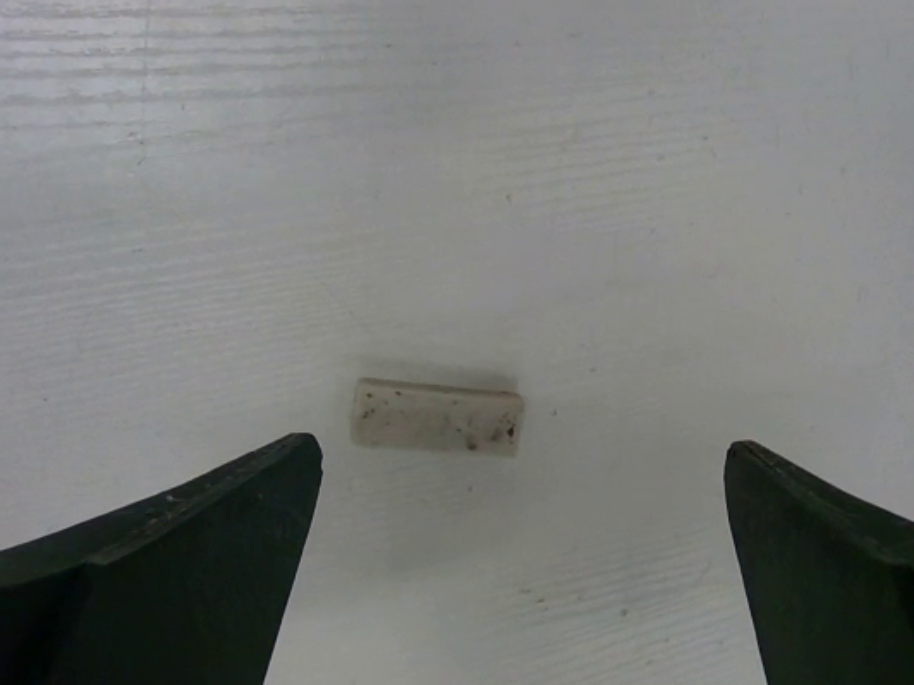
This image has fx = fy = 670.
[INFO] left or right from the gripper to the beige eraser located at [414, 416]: Left.
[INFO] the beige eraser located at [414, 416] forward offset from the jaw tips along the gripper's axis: 4cm.
